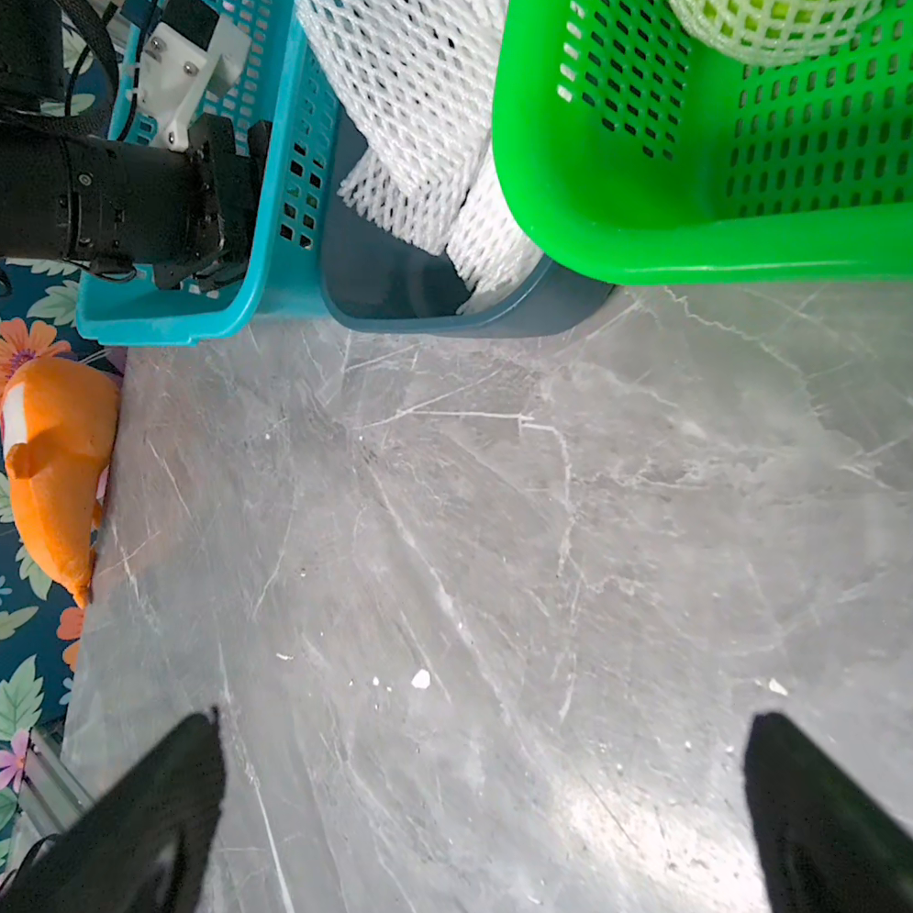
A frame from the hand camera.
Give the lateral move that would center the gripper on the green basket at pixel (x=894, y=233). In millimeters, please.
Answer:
That's 92 mm to the right.
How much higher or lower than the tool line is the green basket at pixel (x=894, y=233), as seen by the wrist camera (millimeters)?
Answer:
You need 57 mm up.
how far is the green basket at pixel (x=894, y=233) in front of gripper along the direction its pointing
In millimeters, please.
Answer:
73 mm in the pointing direction.
